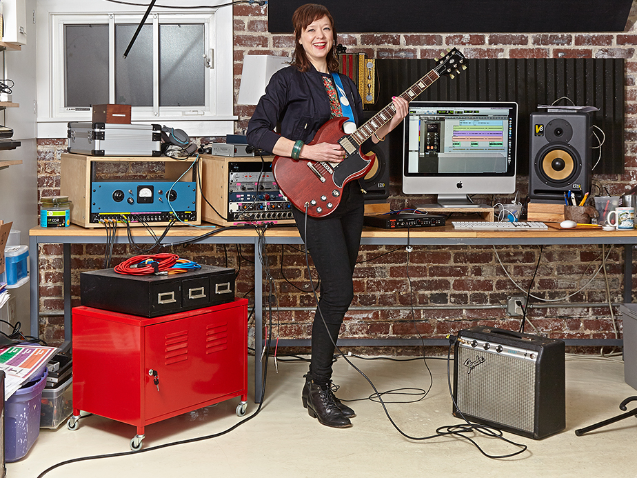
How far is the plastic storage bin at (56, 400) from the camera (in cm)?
286.5
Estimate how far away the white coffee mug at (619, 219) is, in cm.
333.0
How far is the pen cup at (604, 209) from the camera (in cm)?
347.9
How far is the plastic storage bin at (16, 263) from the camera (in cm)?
314.6
